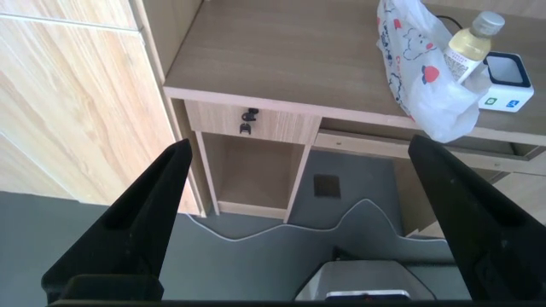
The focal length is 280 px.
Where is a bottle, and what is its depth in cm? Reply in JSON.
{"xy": [467, 50], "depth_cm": 44.4}
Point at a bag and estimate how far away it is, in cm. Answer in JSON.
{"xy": [438, 102], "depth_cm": 43.3}
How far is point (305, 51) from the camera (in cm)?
60.2
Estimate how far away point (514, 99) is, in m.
0.53
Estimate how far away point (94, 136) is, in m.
0.65
